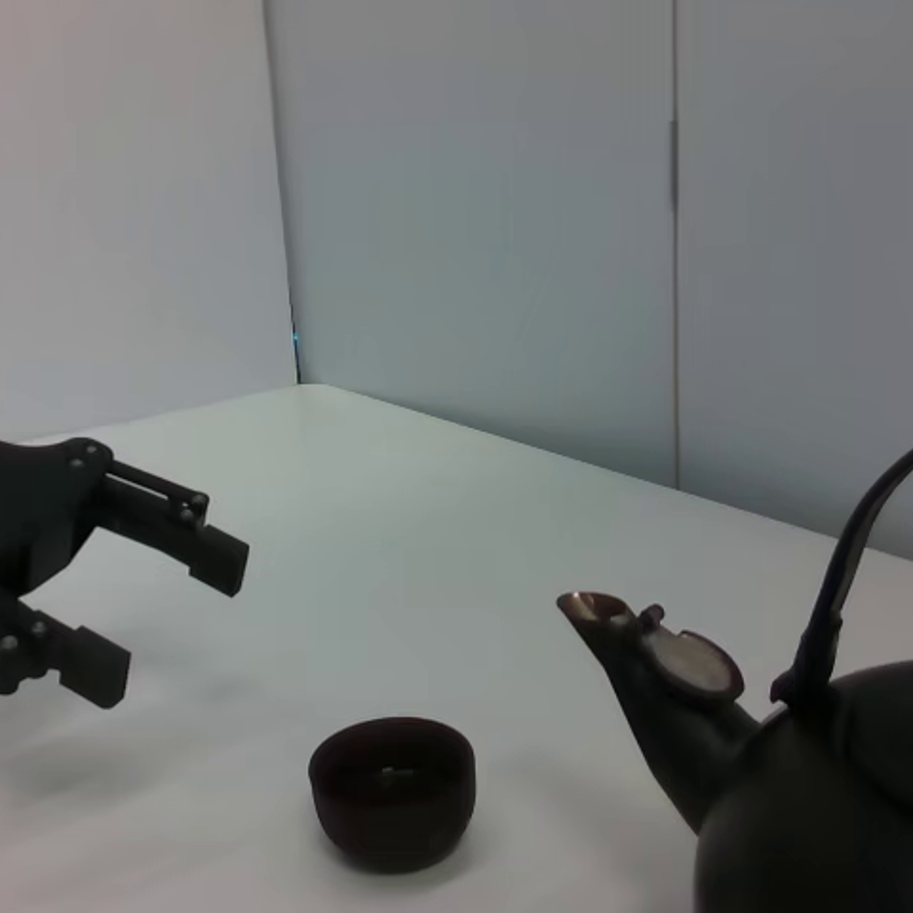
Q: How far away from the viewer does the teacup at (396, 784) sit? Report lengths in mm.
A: Approximately 371 millimetres.
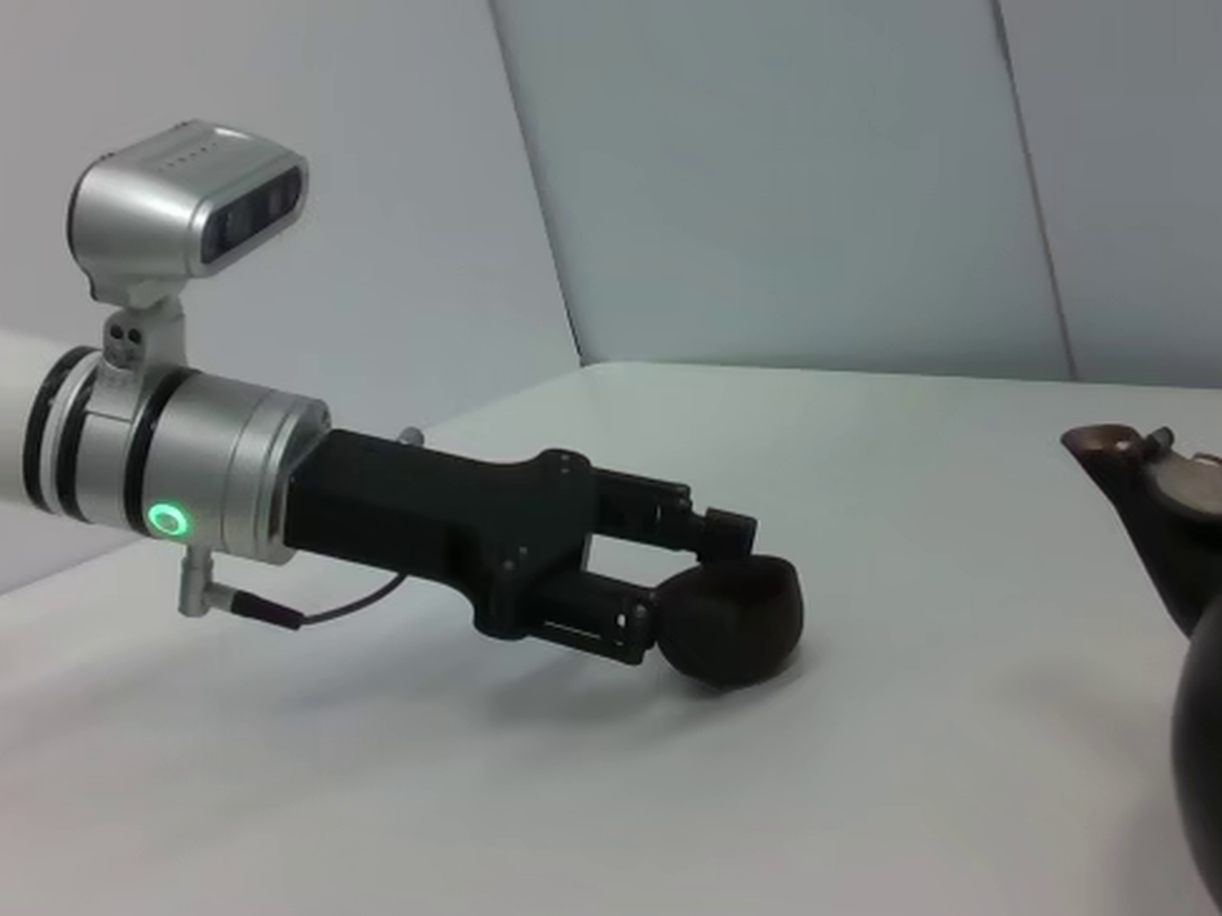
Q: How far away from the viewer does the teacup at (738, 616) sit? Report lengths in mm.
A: Approximately 470 millimetres.
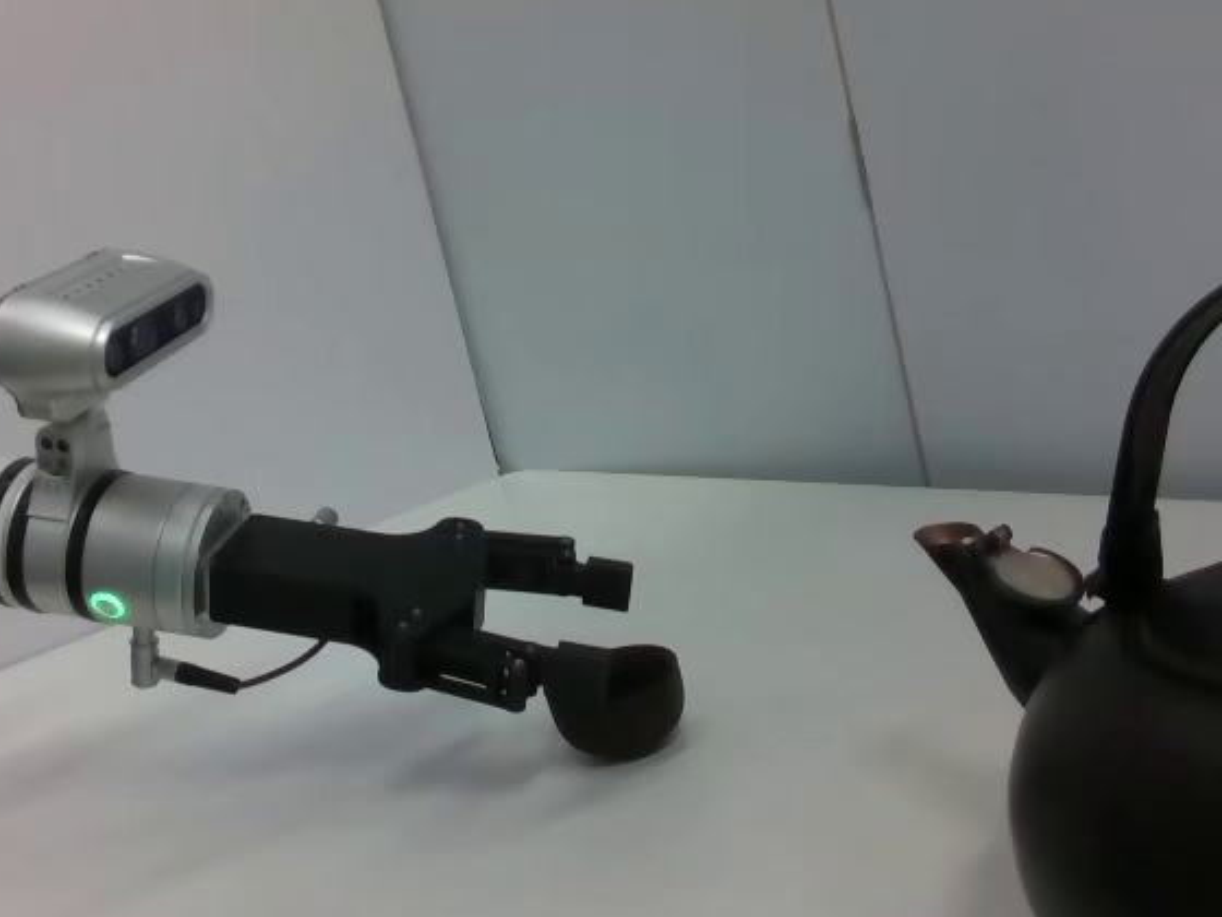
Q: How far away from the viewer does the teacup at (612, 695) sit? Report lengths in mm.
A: Approximately 462 millimetres.
